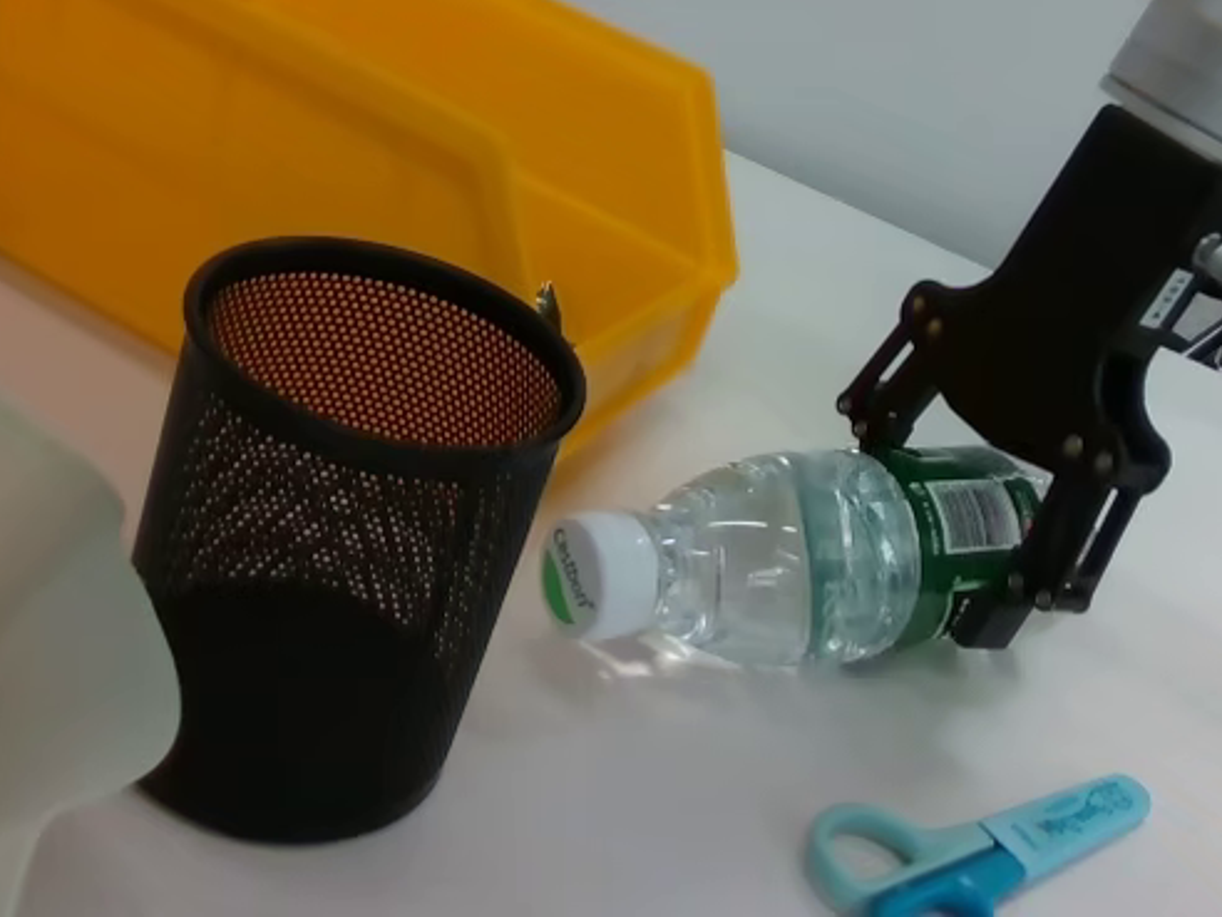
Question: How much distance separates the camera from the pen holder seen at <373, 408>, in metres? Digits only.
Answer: 0.354

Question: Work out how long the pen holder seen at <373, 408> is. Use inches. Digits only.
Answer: 5.0

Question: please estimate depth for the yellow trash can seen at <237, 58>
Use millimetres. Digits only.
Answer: 414

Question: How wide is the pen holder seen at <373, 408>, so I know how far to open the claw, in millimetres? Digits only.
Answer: 75

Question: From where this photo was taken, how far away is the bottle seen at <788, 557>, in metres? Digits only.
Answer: 0.408

